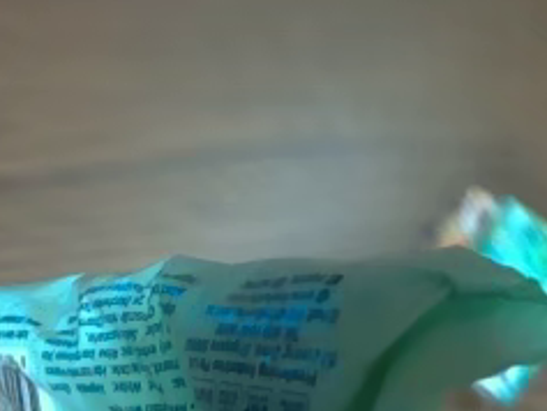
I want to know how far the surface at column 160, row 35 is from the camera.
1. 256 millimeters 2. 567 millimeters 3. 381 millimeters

3

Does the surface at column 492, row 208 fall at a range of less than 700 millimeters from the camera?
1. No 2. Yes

2

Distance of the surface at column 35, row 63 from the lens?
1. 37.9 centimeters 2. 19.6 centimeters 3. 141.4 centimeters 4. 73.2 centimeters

1

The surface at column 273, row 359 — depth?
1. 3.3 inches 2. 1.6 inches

1

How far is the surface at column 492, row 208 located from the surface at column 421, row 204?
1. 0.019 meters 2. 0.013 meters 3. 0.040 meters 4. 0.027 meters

3

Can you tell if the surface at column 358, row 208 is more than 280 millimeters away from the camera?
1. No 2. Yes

2

